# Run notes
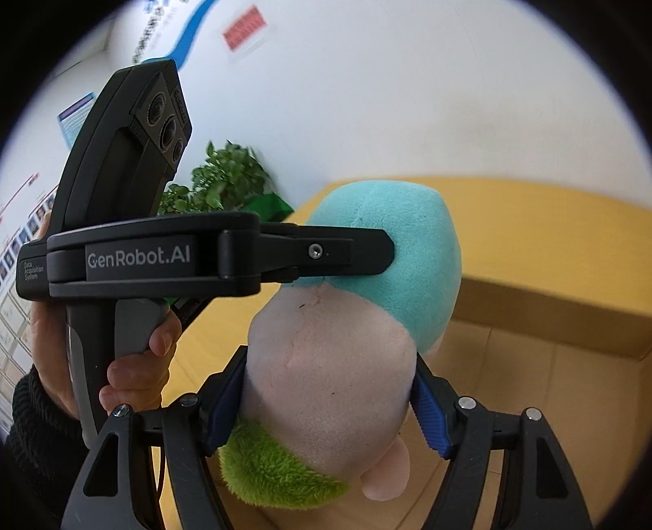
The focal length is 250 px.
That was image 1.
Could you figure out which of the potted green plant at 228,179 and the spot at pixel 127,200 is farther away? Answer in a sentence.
Of the potted green plant at 228,179 and the spot at pixel 127,200, the more remote from the camera is the potted green plant at 228,179.

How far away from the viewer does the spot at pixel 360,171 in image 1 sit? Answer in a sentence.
The spot at pixel 360,171 in image 1 lies at roughly 0.836 m from the camera.

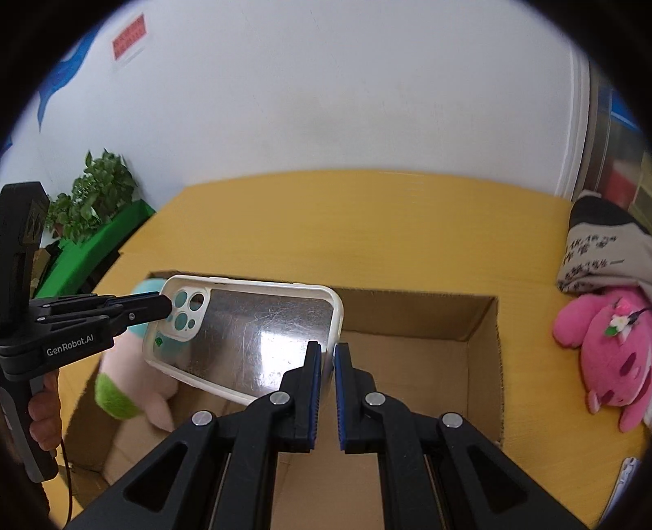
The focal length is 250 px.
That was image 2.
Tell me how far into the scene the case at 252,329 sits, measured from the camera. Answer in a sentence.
The range from the camera to the case at 252,329 is 0.134 m.

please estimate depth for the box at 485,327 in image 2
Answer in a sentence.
The depth of the box at 485,327 in image 2 is 0.201 m.

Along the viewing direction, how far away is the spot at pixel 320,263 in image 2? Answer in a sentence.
The camera depth at the spot at pixel 320,263 in image 2 is 0.386 m.

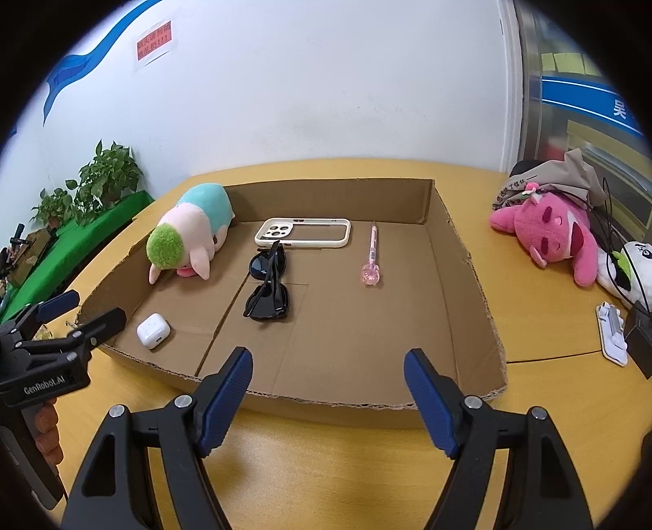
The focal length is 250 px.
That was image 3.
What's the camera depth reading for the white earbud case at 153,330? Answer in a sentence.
The z-distance from the camera to the white earbud case at 153,330 is 0.234 m.

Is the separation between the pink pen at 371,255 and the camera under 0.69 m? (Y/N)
Y

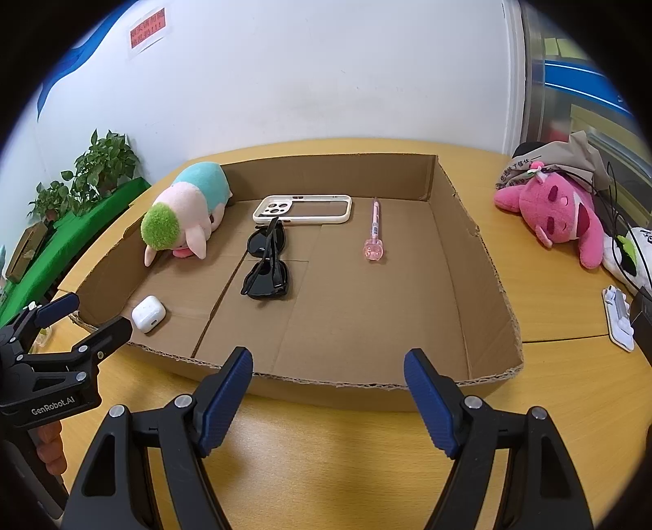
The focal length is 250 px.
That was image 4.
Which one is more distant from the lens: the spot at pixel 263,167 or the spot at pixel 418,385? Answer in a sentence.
From the camera's viewpoint, the farther of the spot at pixel 263,167 and the spot at pixel 418,385 is the spot at pixel 263,167.

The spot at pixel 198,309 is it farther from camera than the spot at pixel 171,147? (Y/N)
N

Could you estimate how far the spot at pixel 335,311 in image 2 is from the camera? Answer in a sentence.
The picture puts the spot at pixel 335,311 in image 2 at a depth of 0.127 m.

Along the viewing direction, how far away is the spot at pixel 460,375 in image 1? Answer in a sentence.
From where the picture was taken, the spot at pixel 460,375 in image 1 is about 0.220 m away.

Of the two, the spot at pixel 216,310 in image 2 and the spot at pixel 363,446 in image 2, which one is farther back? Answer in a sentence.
Ranking the spot at pixel 216,310 in image 2 and the spot at pixel 363,446 in image 2 by depth, the farther comes out as the spot at pixel 216,310 in image 2.

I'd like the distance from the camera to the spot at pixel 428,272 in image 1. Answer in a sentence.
The distance from the camera to the spot at pixel 428,272 in image 1 is 0.106 m.

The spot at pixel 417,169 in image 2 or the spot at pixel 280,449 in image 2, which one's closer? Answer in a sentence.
Out of the spot at pixel 280,449 in image 2 and the spot at pixel 417,169 in image 2, closest to the camera is the spot at pixel 280,449 in image 2.

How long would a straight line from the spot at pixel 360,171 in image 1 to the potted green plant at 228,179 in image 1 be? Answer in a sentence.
The segment joining the spot at pixel 360,171 in image 1 and the potted green plant at 228,179 in image 1 has a length of 0.570 m.

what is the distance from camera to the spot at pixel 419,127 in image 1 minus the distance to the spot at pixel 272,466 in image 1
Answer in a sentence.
Along the optical axis, the spot at pixel 419,127 in image 1 is offset behind the spot at pixel 272,466 in image 1 by 0.522 m.

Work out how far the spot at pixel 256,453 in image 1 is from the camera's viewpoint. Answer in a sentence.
Along the camera's viewing axis, the spot at pixel 256,453 in image 1 is 0.079 m out.

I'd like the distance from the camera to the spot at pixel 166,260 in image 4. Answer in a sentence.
The spot at pixel 166,260 in image 4 appears at a camera distance of 0.323 m.

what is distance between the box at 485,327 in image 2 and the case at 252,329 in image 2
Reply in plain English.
Straight-line distance, the box at 485,327 in image 2 to the case at 252,329 in image 2: 0.204 m.

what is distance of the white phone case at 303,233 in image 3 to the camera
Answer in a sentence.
Relative to the camera, the white phone case at 303,233 in image 3 sits at a depth of 0.393 m.

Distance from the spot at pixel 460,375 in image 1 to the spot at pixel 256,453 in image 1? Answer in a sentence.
The Euclidean distance from the spot at pixel 256,453 in image 1 to the spot at pixel 460,375 in image 1 measures 0.222 m.

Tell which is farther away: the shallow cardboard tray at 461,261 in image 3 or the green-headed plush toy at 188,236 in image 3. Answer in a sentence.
Checking the shallow cardboard tray at 461,261 in image 3 against the green-headed plush toy at 188,236 in image 3, the farther from the camera turns out to be the green-headed plush toy.

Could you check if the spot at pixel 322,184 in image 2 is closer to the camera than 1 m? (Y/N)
Y

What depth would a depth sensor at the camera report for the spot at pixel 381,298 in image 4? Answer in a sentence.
The picture puts the spot at pixel 381,298 in image 4 at a depth of 0.241 m.

